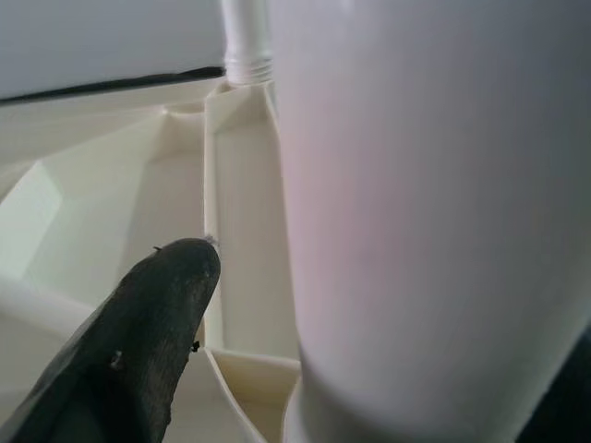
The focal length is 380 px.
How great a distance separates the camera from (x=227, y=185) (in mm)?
210

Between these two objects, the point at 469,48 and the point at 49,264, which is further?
the point at 49,264

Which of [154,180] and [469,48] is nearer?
[469,48]

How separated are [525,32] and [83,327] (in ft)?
0.240

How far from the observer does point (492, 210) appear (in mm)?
42

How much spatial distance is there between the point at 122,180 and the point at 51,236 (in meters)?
0.060

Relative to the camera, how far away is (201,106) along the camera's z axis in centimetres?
29.7

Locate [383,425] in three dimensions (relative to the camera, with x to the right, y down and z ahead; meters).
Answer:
(0.013, 0.031, 0.055)

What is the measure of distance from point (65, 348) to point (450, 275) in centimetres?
6.0

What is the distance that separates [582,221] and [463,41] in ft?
0.081

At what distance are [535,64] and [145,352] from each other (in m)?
0.065

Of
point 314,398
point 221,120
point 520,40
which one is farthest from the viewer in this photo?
point 221,120

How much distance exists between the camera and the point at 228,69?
0.990ft

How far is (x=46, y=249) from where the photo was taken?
0.647 feet

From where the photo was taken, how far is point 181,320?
73mm

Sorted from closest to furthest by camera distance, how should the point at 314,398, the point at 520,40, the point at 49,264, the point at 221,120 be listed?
the point at 520,40 < the point at 314,398 < the point at 49,264 < the point at 221,120

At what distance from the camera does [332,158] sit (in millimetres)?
55

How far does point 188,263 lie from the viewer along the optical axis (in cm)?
8.2

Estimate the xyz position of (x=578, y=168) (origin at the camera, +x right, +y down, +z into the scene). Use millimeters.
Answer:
(30, -5, 39)

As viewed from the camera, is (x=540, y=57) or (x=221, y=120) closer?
(x=540, y=57)

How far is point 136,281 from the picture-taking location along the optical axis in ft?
0.233

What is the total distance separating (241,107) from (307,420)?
25.3 cm

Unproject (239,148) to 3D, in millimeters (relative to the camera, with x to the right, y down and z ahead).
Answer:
(-35, -44, 242)
